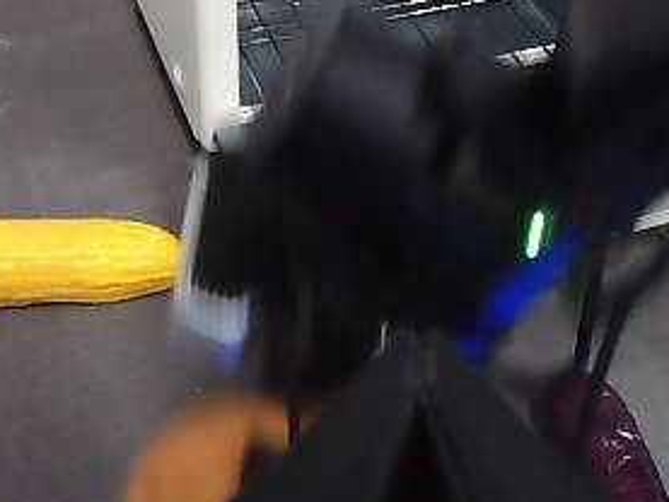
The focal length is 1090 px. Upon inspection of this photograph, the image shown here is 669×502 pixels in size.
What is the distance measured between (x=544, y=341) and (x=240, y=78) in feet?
0.789

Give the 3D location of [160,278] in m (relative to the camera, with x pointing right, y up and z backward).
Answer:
(-0.095, -0.015, -0.618)

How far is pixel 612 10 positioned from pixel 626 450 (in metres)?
0.268

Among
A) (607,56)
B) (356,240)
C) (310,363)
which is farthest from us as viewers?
(310,363)

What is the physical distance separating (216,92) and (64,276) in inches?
5.40

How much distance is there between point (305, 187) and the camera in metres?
0.342

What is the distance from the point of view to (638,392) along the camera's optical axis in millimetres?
599

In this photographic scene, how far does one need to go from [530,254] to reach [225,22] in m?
0.316

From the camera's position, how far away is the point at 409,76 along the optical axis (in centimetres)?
33.2

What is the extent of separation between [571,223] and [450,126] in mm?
57

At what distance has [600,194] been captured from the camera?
35.4 centimetres

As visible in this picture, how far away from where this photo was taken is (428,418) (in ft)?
0.357

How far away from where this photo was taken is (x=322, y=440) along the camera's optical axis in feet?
0.340

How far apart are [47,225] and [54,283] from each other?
3.2 centimetres

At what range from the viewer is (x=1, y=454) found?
56.2 centimetres

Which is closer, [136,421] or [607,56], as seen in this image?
[607,56]

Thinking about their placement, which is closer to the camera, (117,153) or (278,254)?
(278,254)

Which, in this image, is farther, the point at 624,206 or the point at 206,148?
the point at 206,148

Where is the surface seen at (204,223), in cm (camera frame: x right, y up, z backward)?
(-4.7, 1.0, -40.1)

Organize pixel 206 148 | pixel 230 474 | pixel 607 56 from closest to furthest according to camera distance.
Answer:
pixel 607 56, pixel 230 474, pixel 206 148

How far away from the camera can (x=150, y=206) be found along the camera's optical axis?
677 mm

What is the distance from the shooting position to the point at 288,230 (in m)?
0.359

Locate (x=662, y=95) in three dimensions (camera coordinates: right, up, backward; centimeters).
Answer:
(10.1, 4.8, -33.0)
